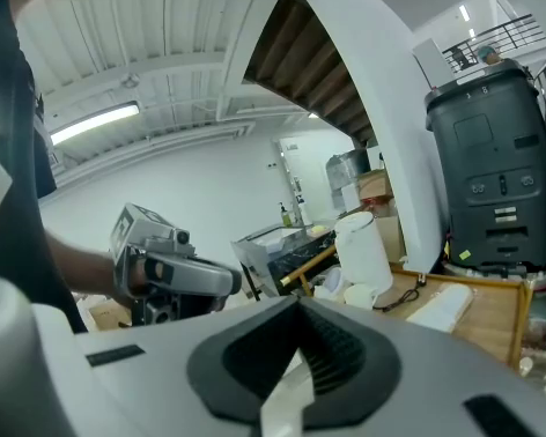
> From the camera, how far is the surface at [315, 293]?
0.610 m
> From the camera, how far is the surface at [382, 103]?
0.645 m
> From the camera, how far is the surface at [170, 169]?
2.916 m
